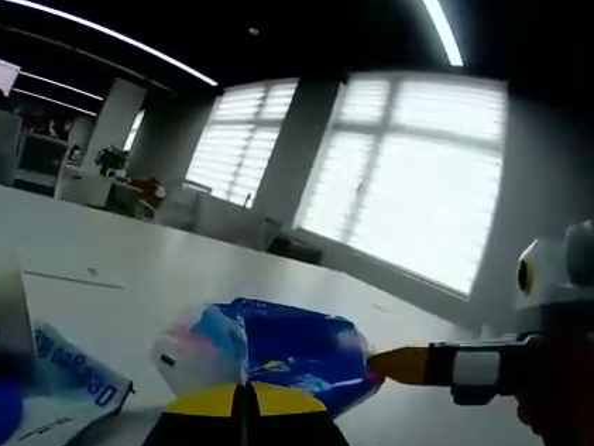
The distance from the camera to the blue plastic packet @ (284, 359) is 5.5 in.
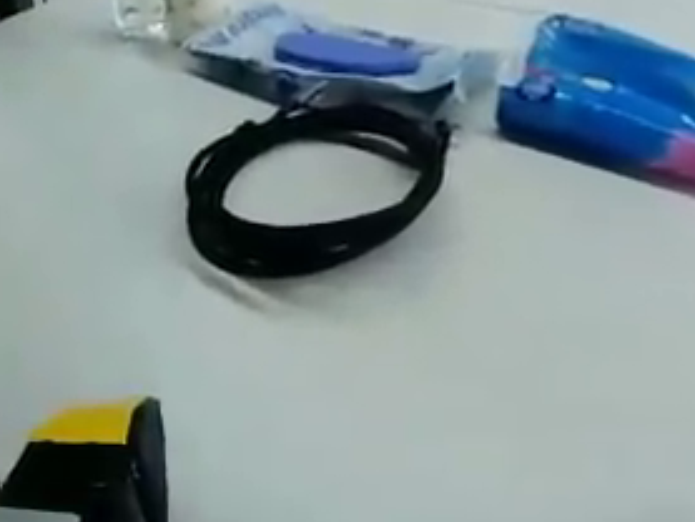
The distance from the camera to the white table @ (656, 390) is 6.0 in.
